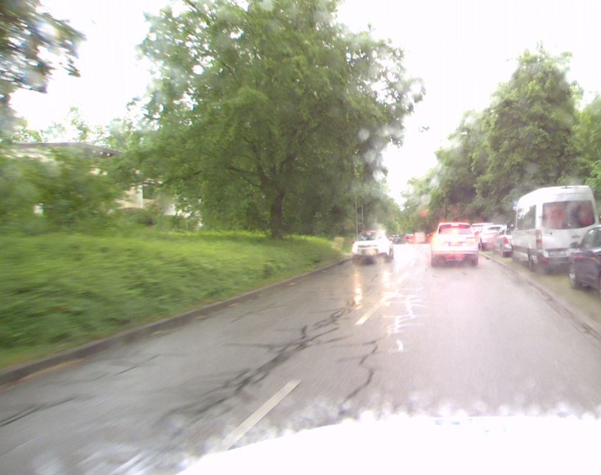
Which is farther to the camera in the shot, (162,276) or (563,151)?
(563,151)

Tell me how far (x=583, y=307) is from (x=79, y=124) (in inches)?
3233

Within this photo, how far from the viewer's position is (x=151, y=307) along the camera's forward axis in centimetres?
1041

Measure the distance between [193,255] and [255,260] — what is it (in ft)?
9.43

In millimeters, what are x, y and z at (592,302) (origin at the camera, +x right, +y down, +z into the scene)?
(5367, 1250, 8693)

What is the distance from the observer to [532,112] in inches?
1324

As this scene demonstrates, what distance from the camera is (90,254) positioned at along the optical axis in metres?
11.8

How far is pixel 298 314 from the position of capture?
10171 mm

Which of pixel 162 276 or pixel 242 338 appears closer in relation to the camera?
pixel 242 338

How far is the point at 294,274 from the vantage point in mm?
18276

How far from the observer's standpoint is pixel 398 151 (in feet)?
72.6

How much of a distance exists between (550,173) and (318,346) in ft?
109

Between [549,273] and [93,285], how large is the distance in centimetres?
1130

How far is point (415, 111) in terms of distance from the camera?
2145 centimetres

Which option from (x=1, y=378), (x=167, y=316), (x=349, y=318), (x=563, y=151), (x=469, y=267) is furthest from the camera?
(x=563, y=151)

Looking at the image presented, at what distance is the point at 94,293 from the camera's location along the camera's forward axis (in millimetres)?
9550

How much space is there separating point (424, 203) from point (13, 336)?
231 ft

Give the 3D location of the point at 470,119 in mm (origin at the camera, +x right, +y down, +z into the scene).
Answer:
(21438, -14906, 63253)

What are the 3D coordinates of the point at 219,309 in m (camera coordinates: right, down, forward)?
(-1.52, 1.49, 12.08)

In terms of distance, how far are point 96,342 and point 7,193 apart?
10259 mm

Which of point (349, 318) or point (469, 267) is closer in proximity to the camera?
point (349, 318)

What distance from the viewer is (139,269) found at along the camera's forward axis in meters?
11.4

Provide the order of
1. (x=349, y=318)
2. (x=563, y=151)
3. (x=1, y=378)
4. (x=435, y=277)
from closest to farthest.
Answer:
(x=1, y=378)
(x=349, y=318)
(x=435, y=277)
(x=563, y=151)
